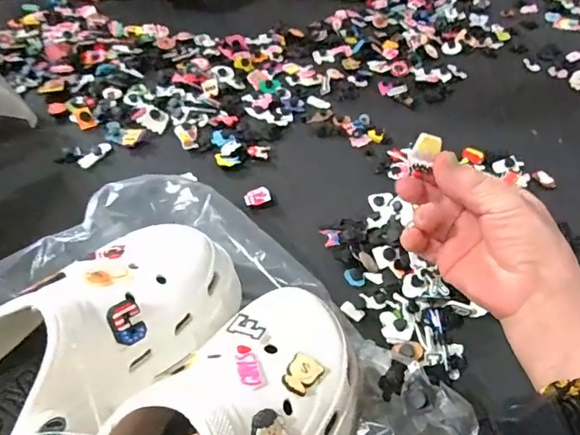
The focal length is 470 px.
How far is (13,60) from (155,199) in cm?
41.1

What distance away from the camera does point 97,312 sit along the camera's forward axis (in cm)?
27.7

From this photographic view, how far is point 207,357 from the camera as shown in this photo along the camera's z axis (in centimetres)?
26.7

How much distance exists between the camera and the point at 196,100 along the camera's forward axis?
2.021 feet

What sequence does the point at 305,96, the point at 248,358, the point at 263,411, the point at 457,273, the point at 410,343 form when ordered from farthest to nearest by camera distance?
1. the point at 305,96
2. the point at 410,343
3. the point at 457,273
4. the point at 248,358
5. the point at 263,411

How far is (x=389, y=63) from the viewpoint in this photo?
26.66 inches

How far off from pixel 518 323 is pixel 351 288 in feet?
0.533

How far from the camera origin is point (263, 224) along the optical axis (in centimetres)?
47.6

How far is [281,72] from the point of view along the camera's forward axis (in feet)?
2.186

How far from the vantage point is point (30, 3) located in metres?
0.779

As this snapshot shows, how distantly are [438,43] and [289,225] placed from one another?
42.7 cm

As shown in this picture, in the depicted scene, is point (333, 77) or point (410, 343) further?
point (333, 77)

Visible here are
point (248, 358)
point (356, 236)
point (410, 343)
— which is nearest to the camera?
point (248, 358)

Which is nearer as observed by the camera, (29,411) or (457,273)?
(29,411)

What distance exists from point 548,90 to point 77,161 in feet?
2.000

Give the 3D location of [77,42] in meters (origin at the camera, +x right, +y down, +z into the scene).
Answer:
(-0.277, -0.226, 0.704)

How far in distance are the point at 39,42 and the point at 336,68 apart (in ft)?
1.303

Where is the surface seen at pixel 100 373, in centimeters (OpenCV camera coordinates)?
(-11.0, 9.3, 28.3)

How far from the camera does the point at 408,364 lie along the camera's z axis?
0.313 m

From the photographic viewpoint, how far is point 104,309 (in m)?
0.281

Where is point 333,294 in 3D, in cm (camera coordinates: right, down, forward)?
(4.0, 6.8, 40.6)

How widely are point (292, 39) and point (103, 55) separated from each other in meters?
0.258

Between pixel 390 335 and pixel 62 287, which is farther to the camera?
pixel 390 335
